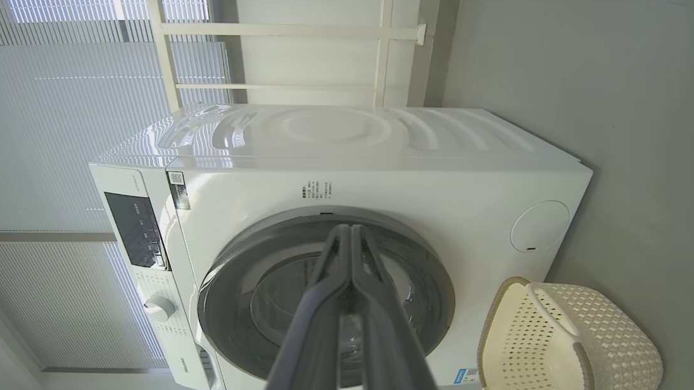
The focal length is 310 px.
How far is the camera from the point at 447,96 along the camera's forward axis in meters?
1.044

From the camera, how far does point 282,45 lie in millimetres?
1045

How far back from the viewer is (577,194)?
499mm

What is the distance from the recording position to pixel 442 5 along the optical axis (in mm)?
922

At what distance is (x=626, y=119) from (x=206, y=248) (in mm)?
670

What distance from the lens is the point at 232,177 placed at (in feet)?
1.463

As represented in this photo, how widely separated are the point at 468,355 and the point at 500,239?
326mm

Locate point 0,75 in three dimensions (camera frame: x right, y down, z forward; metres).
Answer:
(-1.344, -0.461, 1.087)

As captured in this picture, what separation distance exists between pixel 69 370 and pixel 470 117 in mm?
2765

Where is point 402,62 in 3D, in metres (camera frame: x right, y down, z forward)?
(0.199, -0.477, 1.104)

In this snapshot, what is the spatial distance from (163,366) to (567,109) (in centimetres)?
242.6

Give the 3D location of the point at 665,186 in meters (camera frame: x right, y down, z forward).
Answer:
(0.405, -0.011, 0.388)

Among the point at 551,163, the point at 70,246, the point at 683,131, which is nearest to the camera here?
the point at 683,131

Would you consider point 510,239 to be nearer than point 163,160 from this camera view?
No

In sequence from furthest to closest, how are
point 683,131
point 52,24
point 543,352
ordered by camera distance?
point 52,24
point 543,352
point 683,131

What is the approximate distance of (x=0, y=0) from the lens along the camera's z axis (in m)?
0.972

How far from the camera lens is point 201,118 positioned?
618mm

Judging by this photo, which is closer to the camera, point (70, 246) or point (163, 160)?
point (163, 160)

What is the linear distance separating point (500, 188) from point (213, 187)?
436 mm

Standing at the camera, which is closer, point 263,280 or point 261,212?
point 261,212

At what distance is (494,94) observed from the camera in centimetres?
77.8

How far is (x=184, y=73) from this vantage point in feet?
3.492

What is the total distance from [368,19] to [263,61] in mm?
395
